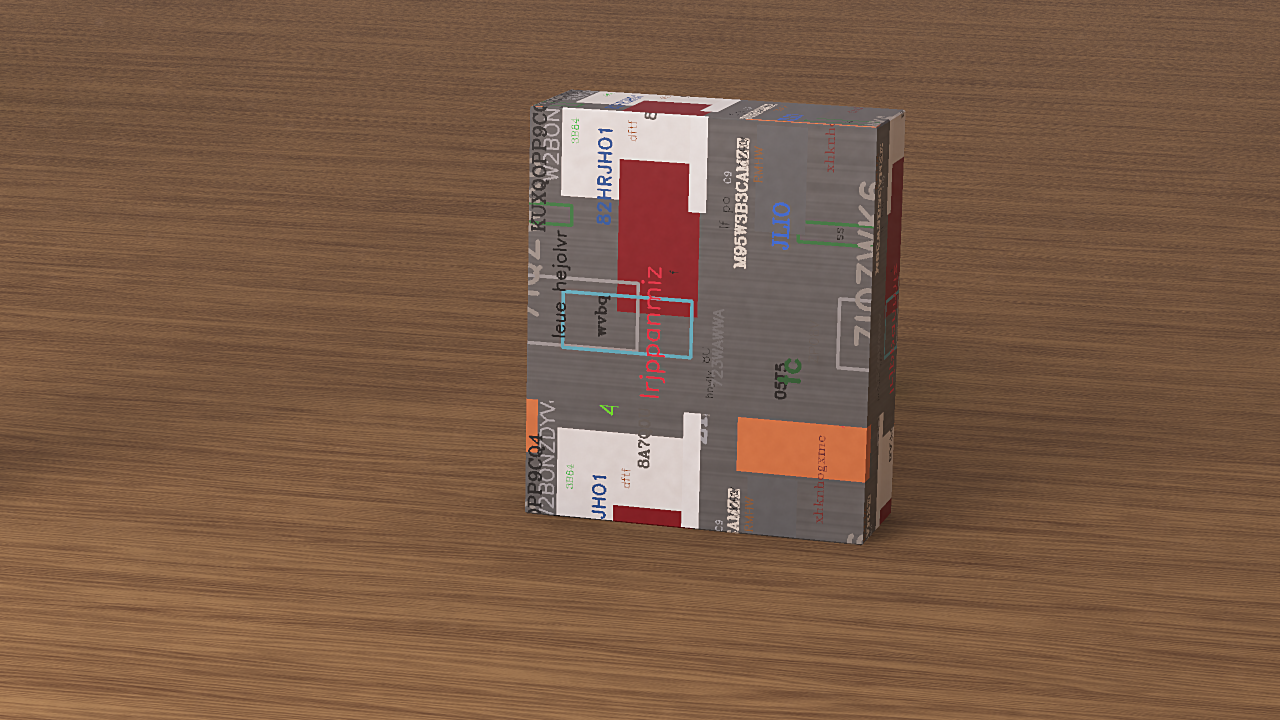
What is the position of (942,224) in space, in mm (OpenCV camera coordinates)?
(213, -95, 2416)

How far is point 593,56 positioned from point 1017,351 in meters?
1.334

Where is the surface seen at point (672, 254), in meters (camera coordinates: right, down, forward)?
(0.015, -0.048, 1.578)

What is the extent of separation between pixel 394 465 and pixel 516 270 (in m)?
0.521

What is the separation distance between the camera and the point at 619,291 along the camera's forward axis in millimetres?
1589

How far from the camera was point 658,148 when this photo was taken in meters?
1.570

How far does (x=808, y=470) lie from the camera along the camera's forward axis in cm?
158.1

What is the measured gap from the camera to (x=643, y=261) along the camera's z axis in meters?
1.583

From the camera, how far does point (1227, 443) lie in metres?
1.791

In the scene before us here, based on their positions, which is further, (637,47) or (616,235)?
(637,47)

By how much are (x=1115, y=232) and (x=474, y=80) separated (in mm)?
865

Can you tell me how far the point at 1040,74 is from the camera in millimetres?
3216

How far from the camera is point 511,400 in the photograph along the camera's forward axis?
185.6 cm

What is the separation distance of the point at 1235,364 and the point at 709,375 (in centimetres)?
50.4

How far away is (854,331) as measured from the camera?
1.561m

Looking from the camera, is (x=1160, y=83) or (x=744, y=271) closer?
(x=744, y=271)

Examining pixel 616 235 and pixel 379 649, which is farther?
pixel 616 235
